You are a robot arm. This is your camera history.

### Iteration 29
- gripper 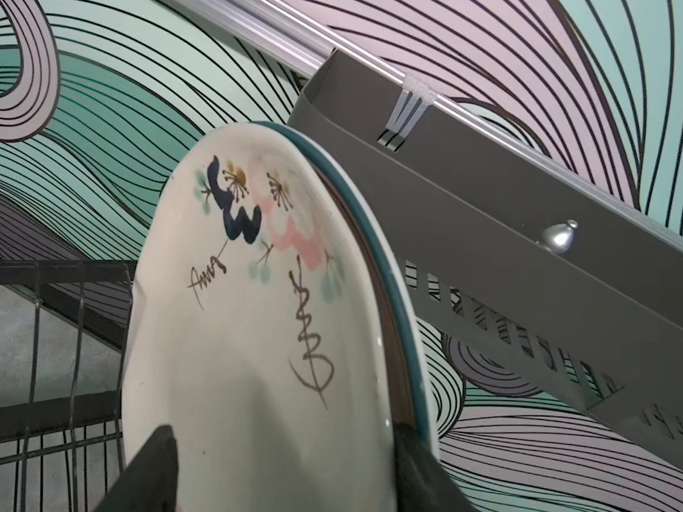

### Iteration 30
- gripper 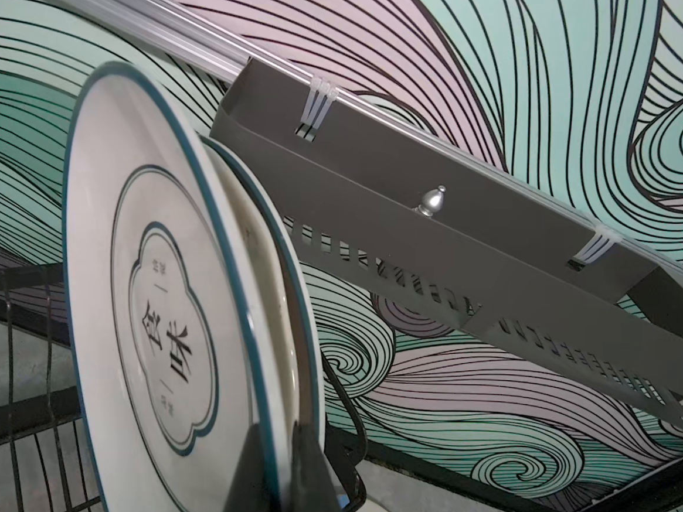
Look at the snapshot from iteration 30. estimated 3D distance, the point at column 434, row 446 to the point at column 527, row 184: 41.8 cm

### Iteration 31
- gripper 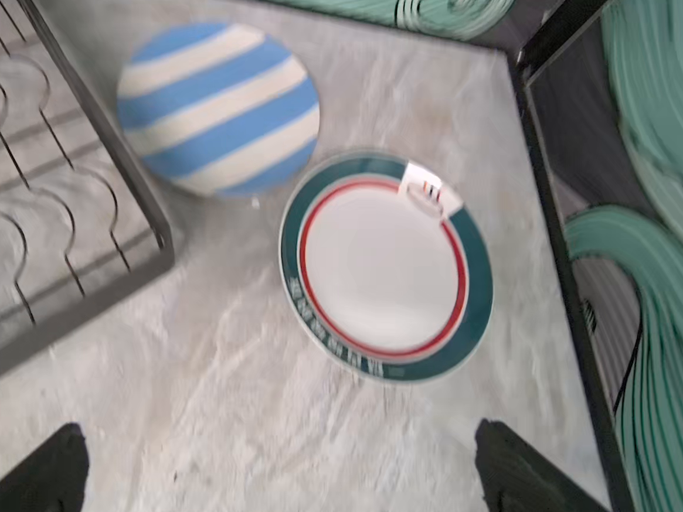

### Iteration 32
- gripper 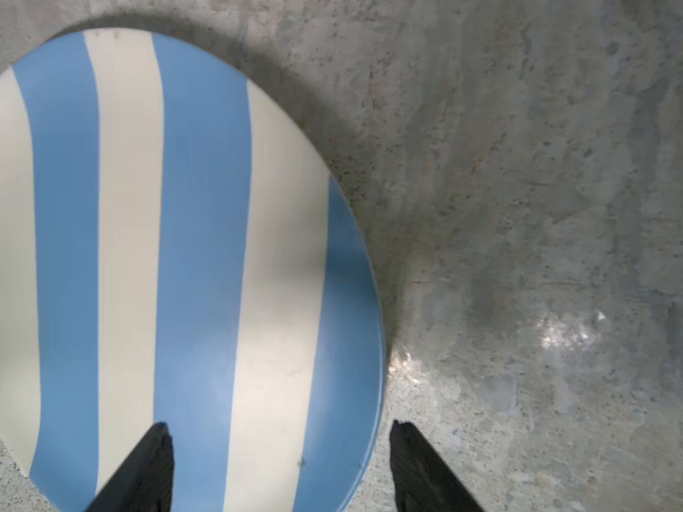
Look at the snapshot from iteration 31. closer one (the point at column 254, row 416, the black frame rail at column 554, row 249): the point at column 254, row 416
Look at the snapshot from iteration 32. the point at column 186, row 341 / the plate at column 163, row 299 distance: 1.7 cm
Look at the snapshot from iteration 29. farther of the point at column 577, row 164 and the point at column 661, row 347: the point at column 577, row 164
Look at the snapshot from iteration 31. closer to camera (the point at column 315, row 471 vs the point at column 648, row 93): the point at column 315, row 471
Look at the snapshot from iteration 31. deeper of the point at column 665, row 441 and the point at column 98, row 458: the point at column 665, row 441
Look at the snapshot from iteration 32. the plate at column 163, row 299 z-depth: 14.3 cm
